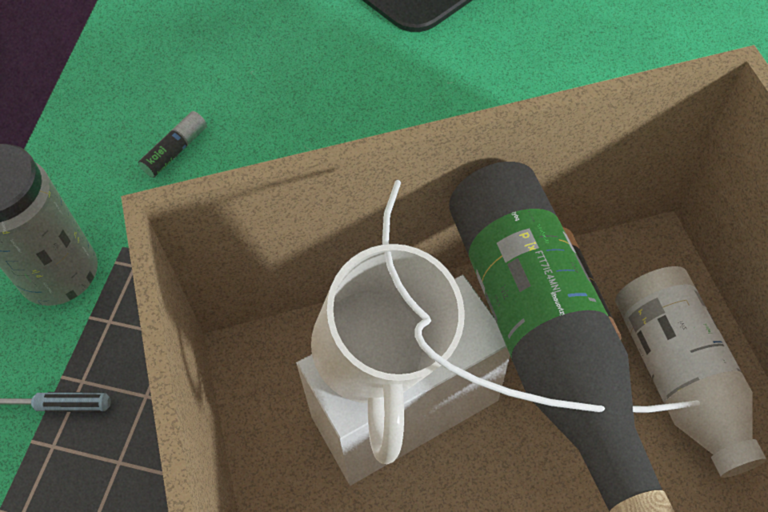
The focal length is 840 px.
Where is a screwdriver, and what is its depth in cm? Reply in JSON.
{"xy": [63, 402], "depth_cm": 58.7}
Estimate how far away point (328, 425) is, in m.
0.503
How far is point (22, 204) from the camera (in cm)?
54.3
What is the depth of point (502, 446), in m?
0.574
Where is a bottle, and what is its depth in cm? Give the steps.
Location: (555, 327)
Edges: (517, 370), (611, 322)
Size in pixels = √((611 − 517)² + (370 − 322)²) = 106 px
Actual size ≈ 5.8 cm
Distance from the camera = focal length × actual size ÷ size in pixels = 840 × 5.8 ÷ 106 = 46.0 cm
